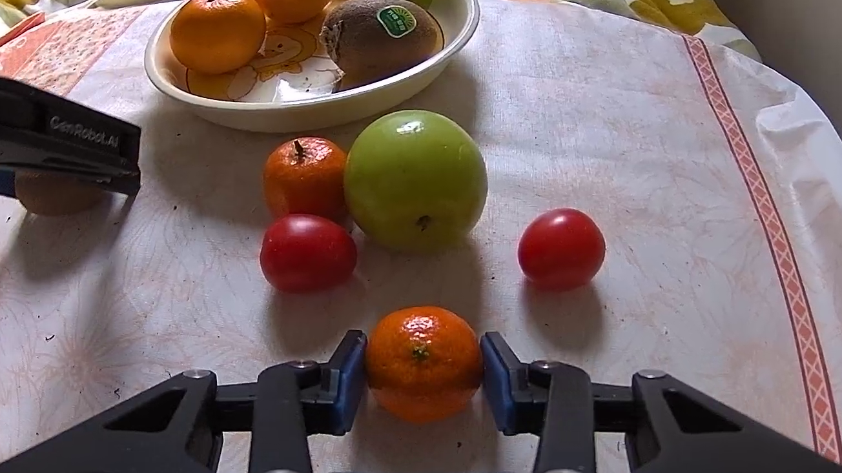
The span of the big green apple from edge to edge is 5.2 cm.
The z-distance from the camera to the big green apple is 16.3 cm.
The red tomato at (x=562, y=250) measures 3.2 cm across.
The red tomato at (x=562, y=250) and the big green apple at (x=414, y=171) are 6.0 cm apart.
